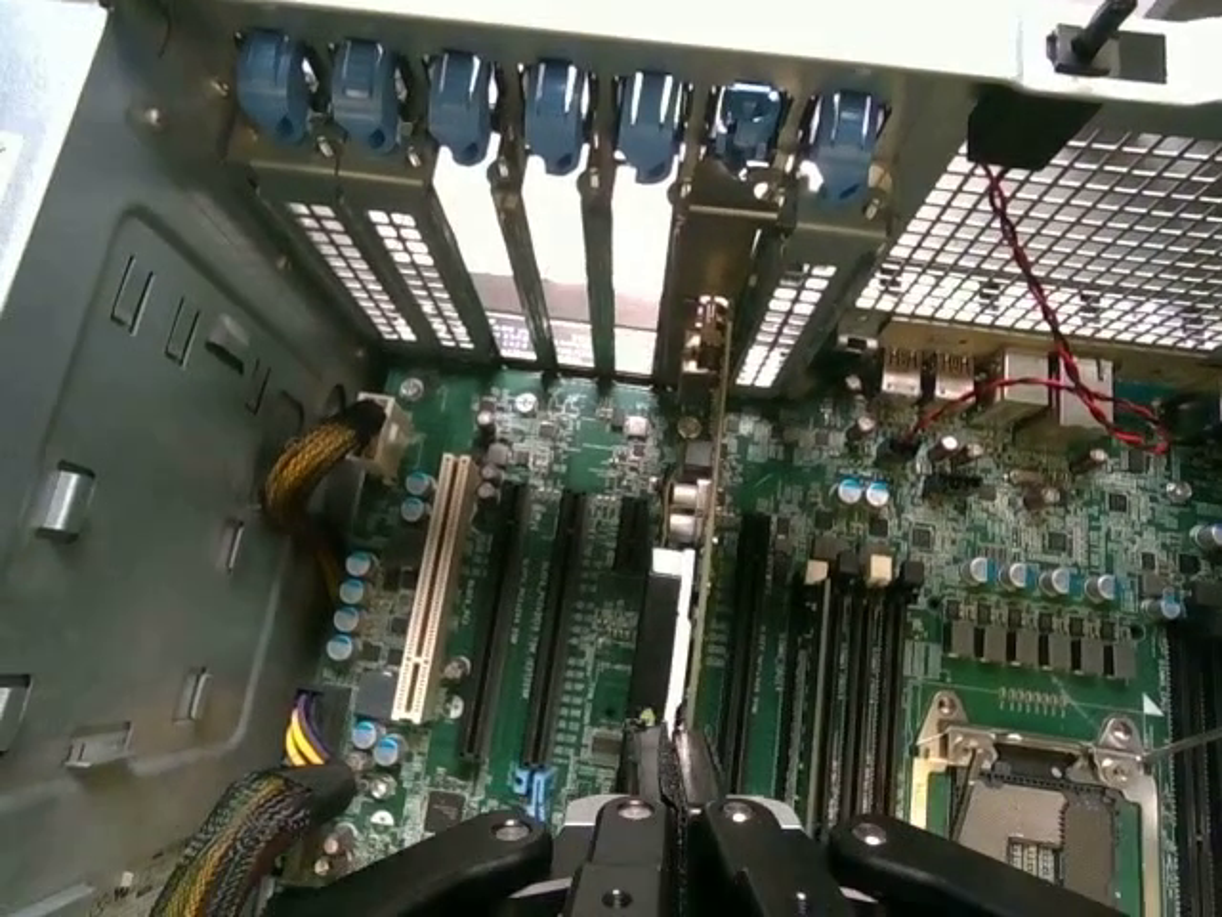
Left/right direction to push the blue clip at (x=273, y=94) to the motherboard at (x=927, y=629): right.
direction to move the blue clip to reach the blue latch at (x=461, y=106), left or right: right
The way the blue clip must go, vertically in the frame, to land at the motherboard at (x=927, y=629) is down.
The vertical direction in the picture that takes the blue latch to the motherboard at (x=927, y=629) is down.
